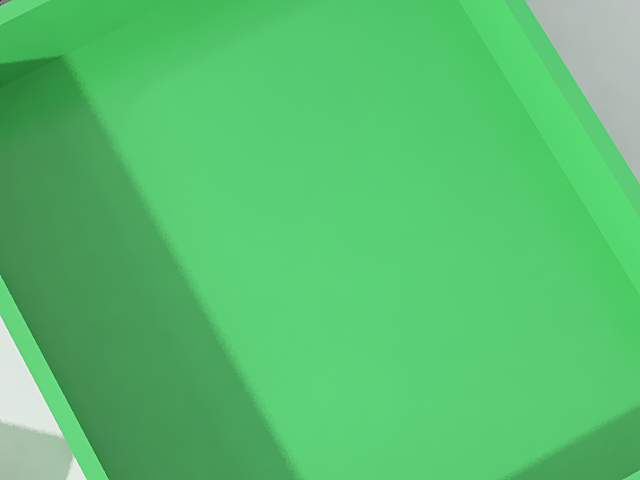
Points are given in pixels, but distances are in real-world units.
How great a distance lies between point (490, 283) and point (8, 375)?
0.165 meters

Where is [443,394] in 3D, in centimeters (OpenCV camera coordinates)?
(4.1, 5.1, 71.6)

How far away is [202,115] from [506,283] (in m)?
0.120

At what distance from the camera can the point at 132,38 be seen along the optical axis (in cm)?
75.2

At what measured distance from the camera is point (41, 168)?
73.8 centimetres

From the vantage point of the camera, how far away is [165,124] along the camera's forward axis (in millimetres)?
743

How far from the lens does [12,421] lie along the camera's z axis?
28.19 inches

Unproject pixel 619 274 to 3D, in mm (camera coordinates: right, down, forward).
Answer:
(101, 12, 729)

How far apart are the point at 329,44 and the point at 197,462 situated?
15.4cm

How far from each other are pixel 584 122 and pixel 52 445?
0.672 ft

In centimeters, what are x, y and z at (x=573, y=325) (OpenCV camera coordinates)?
(8.5, 2.9, 72.3)

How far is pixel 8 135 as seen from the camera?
0.742 meters

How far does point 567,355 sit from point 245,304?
109 mm

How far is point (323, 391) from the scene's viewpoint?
716 mm

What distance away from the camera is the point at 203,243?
731 millimetres

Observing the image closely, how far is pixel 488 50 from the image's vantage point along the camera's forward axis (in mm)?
752

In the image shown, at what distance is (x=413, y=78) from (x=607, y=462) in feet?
0.489

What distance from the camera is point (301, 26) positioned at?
0.754 metres
